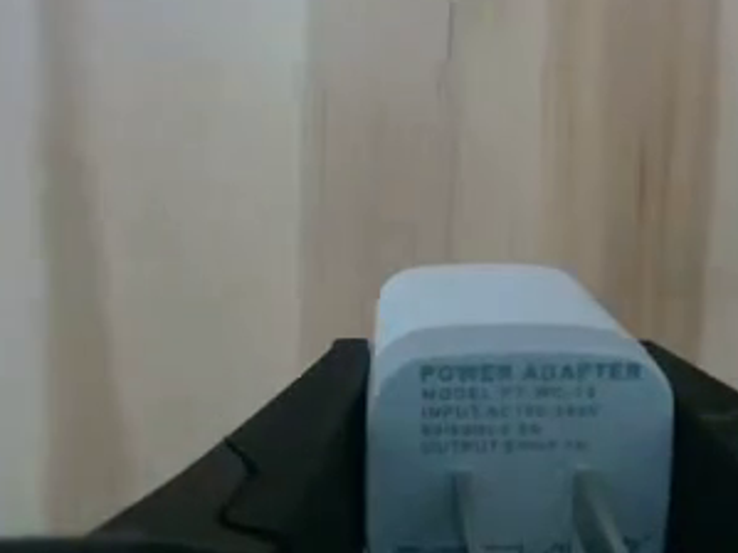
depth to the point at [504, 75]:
0.142 meters
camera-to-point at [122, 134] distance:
0.141 meters
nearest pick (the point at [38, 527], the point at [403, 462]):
the point at [403, 462]
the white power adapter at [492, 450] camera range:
0.080 meters
